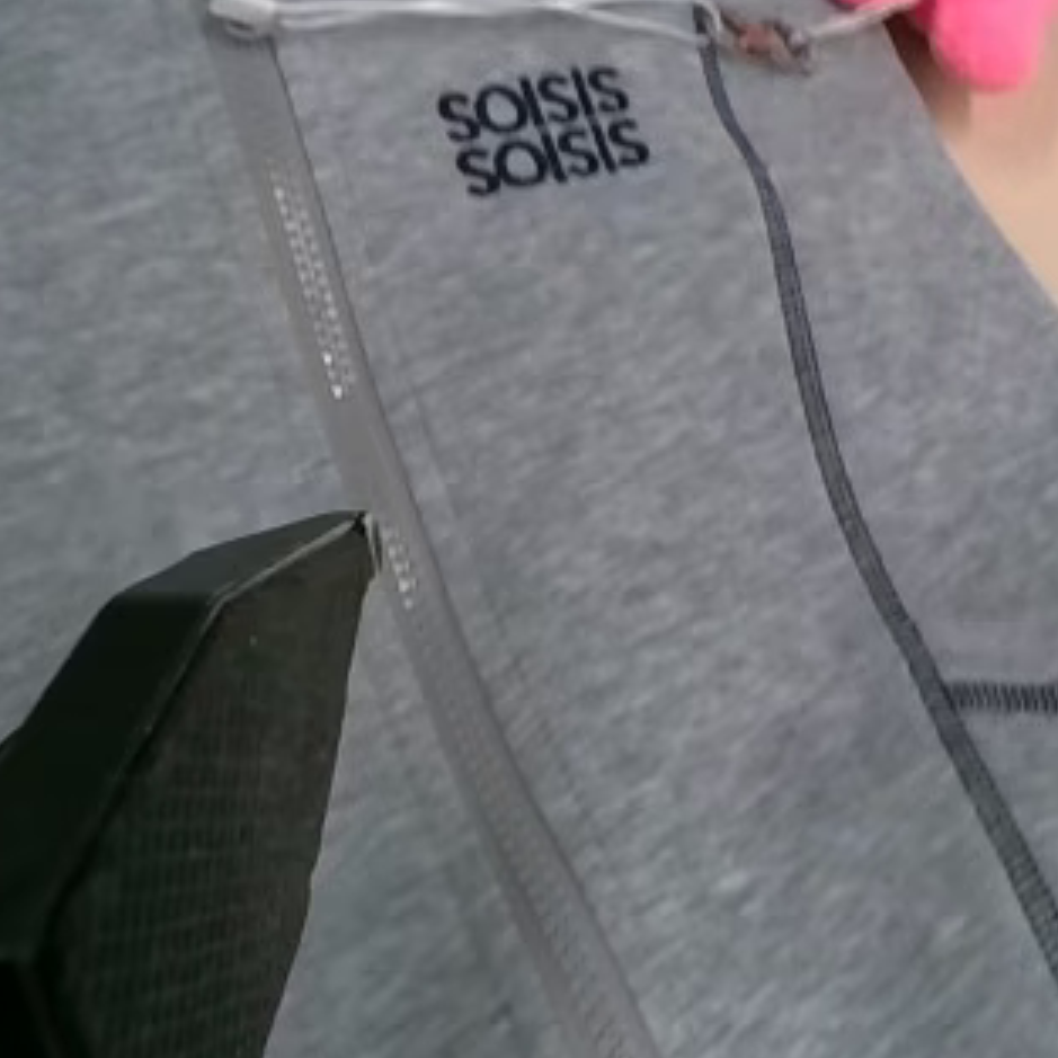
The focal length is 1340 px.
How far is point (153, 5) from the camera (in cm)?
26.6
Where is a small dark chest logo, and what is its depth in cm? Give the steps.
Location: (552, 126)
Endpoints: (454, 145), (634, 113)
Size in the image = √((634 − 454)² + (145 − 113)²) = 183 px
Real size ≈ 4.1 cm
Depth = focal length × real size ÷ size in the image = 1340 × 4.1 ÷ 183 = 30.0 cm
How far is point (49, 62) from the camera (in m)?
0.256
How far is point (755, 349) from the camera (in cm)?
28.3
